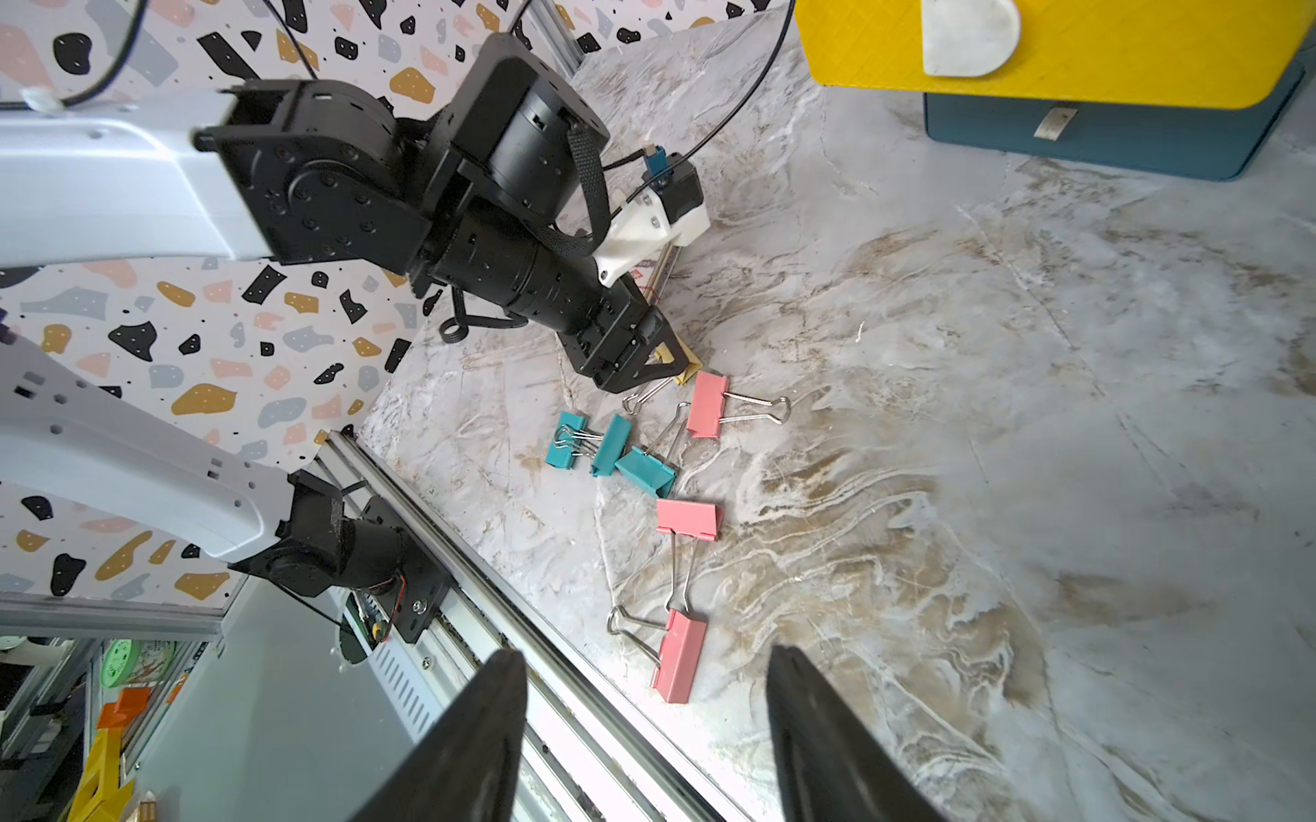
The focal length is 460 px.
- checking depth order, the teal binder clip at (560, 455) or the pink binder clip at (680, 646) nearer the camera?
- the pink binder clip
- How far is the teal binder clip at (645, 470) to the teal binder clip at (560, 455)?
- 4 inches
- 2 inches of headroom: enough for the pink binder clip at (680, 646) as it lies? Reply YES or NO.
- YES
